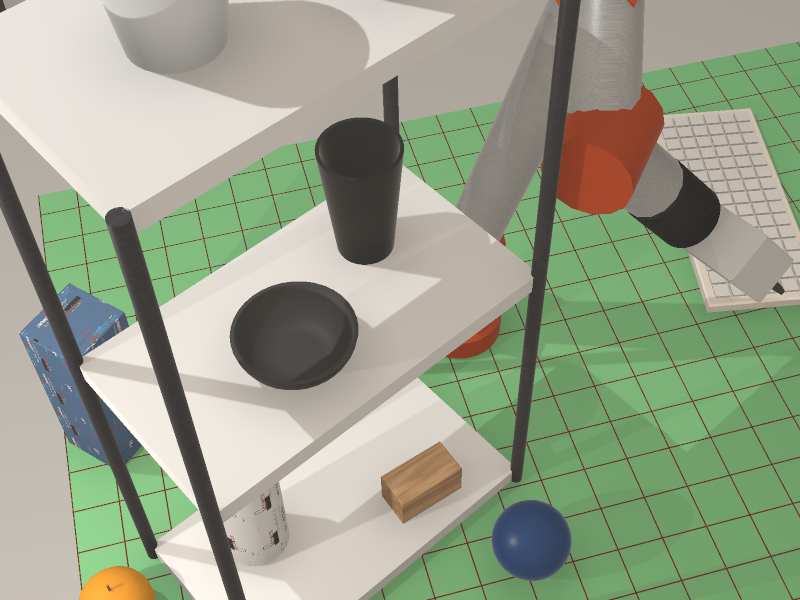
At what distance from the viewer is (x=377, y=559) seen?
43.47 inches

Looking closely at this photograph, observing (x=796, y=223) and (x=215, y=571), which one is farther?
(x=796, y=223)

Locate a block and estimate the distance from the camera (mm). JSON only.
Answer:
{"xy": [421, 482], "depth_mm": 1109}

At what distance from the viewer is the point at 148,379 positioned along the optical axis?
2.848 ft

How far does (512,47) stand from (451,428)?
5.073 ft

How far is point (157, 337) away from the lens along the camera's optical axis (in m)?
0.63

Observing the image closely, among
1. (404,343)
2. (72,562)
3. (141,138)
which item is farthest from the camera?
(72,562)

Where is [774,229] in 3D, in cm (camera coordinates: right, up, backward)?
(42.6, 8.0, -134.5)

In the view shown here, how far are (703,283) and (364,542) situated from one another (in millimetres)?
482

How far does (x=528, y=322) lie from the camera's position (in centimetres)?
96.5

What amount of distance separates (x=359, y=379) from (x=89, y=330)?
31.8cm

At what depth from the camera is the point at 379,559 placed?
43.47 inches

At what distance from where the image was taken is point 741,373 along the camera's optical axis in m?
1.25

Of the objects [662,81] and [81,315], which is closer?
[81,315]

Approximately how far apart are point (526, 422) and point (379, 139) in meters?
0.33

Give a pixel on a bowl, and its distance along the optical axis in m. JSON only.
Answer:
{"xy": [294, 335], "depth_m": 0.885}

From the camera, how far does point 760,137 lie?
4.725 feet

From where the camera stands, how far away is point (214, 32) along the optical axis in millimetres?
613

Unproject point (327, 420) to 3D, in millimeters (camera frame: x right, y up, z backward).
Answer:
(-52, -86, -843)
